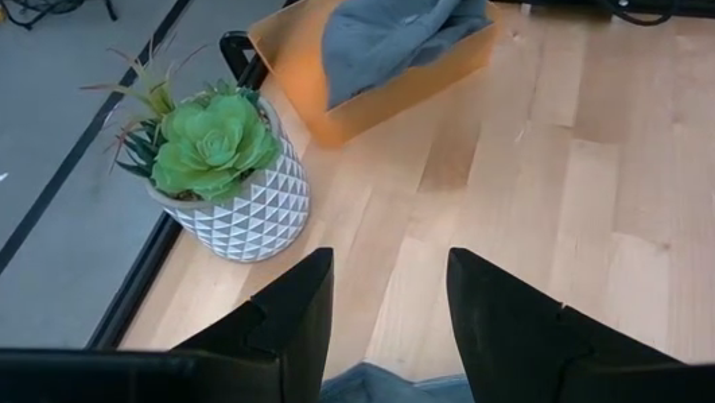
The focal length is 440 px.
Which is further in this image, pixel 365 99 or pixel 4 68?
pixel 4 68

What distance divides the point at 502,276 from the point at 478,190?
0.385m

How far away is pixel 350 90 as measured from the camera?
459 mm

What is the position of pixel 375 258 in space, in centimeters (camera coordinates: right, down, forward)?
(1.7, 5.7, 44.4)

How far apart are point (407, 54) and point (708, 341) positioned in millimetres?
361

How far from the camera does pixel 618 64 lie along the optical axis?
515mm

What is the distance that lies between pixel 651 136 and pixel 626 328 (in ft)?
0.691

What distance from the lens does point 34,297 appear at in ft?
4.804

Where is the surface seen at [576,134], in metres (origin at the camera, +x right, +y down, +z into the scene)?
(0.238, -0.073, 0.477)

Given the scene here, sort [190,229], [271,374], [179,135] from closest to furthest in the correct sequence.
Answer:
[271,374] < [179,135] < [190,229]

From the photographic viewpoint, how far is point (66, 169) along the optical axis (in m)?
1.728

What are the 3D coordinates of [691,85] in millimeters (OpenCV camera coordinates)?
(369, -128, 486)

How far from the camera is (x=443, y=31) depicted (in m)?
0.442

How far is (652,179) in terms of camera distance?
439mm

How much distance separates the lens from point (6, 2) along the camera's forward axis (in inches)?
85.40

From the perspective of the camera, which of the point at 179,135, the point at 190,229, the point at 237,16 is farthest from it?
the point at 237,16

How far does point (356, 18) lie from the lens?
440 mm

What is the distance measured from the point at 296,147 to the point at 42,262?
4.886 ft

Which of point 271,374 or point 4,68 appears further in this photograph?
point 4,68

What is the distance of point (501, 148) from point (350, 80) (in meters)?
0.181

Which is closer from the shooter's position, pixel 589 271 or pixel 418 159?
pixel 589 271

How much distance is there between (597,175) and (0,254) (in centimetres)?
194.5

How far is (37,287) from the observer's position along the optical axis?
148.0 cm
